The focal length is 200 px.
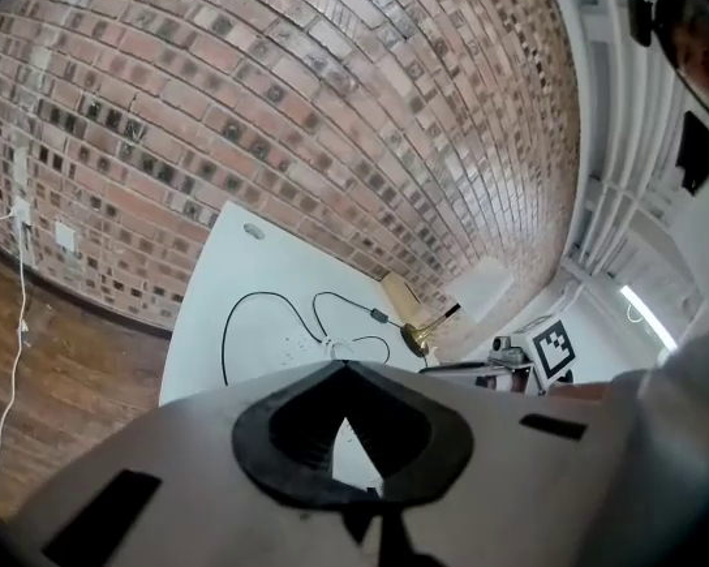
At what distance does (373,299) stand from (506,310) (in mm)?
2600

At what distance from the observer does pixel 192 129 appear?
0.287 m

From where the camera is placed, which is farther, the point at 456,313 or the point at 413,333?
the point at 456,313

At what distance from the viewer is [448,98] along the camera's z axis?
41.7cm

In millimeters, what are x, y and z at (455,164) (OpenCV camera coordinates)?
(366, -416, 592)

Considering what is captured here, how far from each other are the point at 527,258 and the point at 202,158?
87.08 inches

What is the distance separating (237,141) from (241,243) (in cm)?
25.1

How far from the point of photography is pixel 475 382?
193 millimetres

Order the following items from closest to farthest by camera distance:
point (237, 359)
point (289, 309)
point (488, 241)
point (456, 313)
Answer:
point (237, 359), point (289, 309), point (488, 241), point (456, 313)

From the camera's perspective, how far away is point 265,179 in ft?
1.439

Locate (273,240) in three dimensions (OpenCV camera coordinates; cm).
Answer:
(-20.9, -11.0, 47.3)

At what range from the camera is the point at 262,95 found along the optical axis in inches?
11.80

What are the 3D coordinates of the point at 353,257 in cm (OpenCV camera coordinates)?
(-0.2, -9.8, 73.4)

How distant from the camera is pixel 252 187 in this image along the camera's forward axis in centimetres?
43.9

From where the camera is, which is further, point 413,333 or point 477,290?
point 413,333

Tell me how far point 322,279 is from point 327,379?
439 millimetres

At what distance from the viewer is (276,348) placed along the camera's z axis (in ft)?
0.904

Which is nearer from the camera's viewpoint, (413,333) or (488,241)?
(413,333)

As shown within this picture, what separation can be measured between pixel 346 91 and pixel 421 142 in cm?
27.2

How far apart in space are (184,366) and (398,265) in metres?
0.809

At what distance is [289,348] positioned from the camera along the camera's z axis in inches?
11.43

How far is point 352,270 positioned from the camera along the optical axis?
744 mm

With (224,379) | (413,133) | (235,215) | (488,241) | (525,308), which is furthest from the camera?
(525,308)
